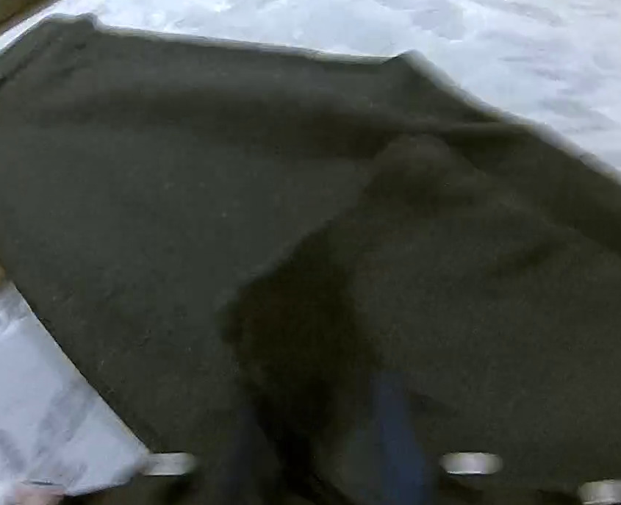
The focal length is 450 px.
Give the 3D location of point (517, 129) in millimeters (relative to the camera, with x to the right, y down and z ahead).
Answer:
(84, -51, 168)

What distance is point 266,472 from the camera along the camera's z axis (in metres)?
0.12

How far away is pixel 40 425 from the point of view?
143 mm

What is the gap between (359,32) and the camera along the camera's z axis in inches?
11.01

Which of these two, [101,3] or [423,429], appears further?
[101,3]

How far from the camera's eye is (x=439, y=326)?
0.436 feet

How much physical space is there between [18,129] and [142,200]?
13.3 cm

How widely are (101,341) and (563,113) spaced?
0.25 meters

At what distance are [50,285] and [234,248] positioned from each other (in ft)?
0.27

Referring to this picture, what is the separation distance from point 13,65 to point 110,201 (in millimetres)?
204

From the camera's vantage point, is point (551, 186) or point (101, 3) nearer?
point (551, 186)

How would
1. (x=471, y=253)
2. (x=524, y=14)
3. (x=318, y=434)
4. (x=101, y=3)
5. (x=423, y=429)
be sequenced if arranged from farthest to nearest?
(x=101, y=3) > (x=524, y=14) > (x=471, y=253) > (x=318, y=434) > (x=423, y=429)

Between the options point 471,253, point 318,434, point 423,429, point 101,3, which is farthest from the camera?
point 101,3

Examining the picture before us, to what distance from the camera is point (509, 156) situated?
0.16m

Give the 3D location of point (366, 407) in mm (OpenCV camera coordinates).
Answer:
(16, 44, 123)

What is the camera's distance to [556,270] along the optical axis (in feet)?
0.45

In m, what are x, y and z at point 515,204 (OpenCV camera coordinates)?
(0.074, -0.018, 0.152)

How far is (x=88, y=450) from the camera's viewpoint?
0.448ft

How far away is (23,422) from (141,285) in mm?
77

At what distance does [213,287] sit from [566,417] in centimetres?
12.1

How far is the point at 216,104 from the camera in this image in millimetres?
207

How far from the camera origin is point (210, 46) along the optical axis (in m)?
0.26
